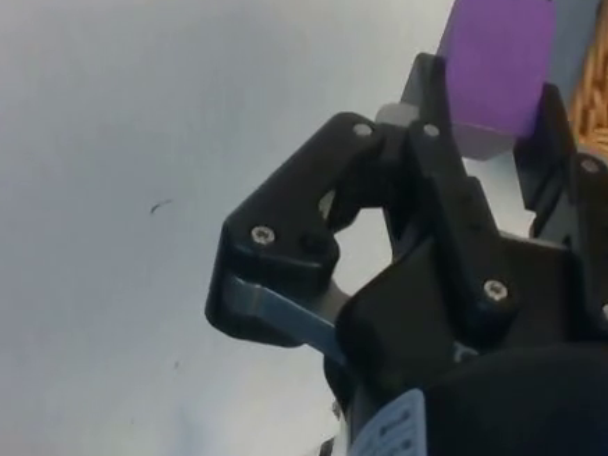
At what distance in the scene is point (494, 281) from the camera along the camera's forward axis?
13.7 centimetres

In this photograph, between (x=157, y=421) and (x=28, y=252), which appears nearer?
(x=28, y=252)

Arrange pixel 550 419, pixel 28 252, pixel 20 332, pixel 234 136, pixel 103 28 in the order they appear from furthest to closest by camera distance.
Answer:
1. pixel 20 332
2. pixel 28 252
3. pixel 234 136
4. pixel 103 28
5. pixel 550 419

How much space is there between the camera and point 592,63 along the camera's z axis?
0.342 metres

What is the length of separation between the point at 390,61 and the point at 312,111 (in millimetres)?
48

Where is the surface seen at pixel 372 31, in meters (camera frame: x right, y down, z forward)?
(0.033, -0.094, 0.403)

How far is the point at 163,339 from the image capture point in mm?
532

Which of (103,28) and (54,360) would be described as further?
(54,360)

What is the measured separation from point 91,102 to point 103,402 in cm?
22.5

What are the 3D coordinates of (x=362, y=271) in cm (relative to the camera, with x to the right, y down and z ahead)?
(3.4, 2.6, 49.3)

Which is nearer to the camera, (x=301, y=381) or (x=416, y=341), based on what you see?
(x=416, y=341)

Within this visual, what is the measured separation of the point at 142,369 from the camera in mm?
549

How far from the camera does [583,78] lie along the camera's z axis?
0.346 meters

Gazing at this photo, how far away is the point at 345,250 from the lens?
0.484m

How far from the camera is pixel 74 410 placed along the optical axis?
22.60 inches

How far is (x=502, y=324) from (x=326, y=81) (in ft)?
0.992

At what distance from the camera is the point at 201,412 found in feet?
1.878

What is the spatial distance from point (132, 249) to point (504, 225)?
211mm

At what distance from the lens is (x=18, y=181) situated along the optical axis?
0.462 meters

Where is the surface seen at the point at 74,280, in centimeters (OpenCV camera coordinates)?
(-13.3, 3.0, 50.4)

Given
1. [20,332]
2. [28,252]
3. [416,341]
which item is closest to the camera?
[416,341]

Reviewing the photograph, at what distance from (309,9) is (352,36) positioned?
25mm

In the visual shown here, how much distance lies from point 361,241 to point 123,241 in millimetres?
134
